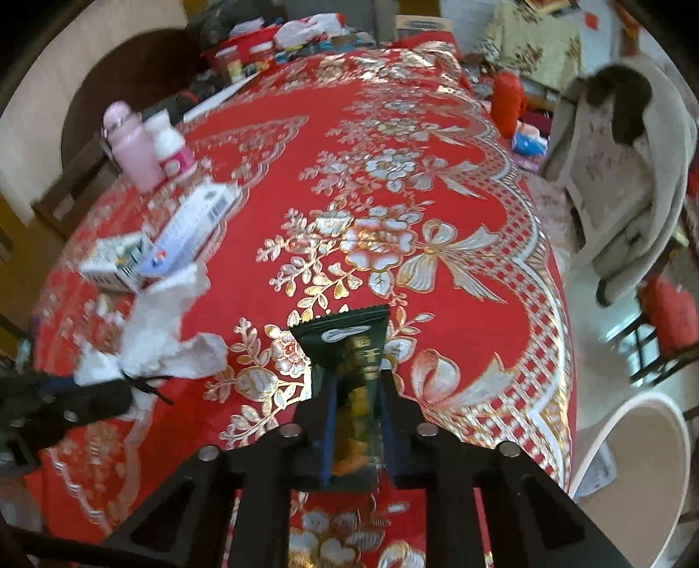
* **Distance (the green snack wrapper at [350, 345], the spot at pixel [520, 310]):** 11 centimetres
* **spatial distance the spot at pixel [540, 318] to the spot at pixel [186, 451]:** 23 centimetres
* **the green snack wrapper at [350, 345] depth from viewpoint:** 12 centimetres
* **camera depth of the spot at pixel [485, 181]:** 21 centimetres
